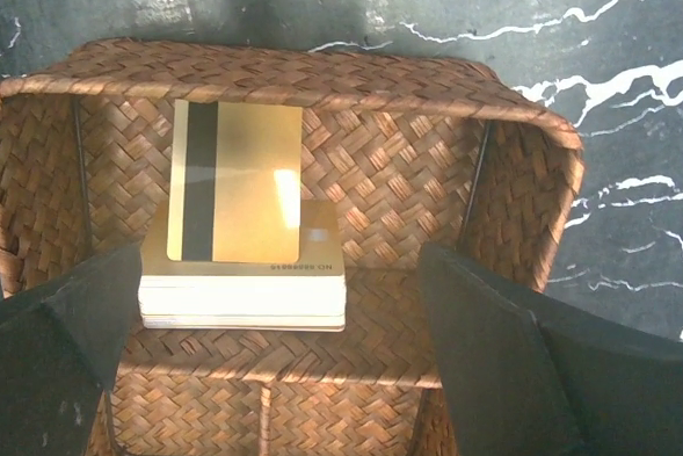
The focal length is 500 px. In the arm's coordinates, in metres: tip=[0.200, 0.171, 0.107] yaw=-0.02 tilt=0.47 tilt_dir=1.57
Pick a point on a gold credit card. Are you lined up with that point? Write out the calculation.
Gold credit card: at (233, 222)
Where the gripper would land: (263, 169)
Gap right in the image ≈ -0.012 m
Gap up in the image ≈ -0.019 m
Image right, in the arm's axes = (cos(yaw), sin(yaw)) = (cos(-0.02), sin(-0.02)) = (1.000, -0.020)
Image up, in the arm's axes = (-sin(yaw), cos(yaw)) = (0.020, 1.000)
Move = gap right × image right + gap up × image up = -0.012 × (1.000, -0.020) + (-0.019) × (0.020, 1.000) = (-0.012, -0.019) m
New position = tip + move = (0.200, 0.171) + (-0.012, -0.019) = (0.188, 0.152) m
Distance to move = √((-0.012)² + (-0.019)²) = 0.022 m
Lined up (within 0.02 m)? 0.022 ≥ 0.02, so no
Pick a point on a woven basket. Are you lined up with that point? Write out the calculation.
Woven basket: at (444, 164)
Where the gripper would land: (263, 169)
Gap right in the image ≈ 0.084 m
Gap up in the image ≈ -0.007 m
Image right, in the arm's axes = (cos(yaw), sin(yaw)) = (cos(-0.02), sin(-0.02)) = (1.000, -0.020)
Image up, in the arm's axes = (-sin(yaw), cos(yaw)) = (0.020, 1.000)
Move = gap right × image right + gap up × image up = 0.084 × (1.000, -0.020) + (-0.007) × (0.020, 1.000) = (0.084, -0.009) m
New position = tip + move = (0.200, 0.171) + (0.084, -0.009) = (0.284, 0.162) m
Distance to move = √(0.084² + (-0.009)²) = 0.084 m
Lined up (within 0.02 m)? 0.084 ≥ 0.02, so no
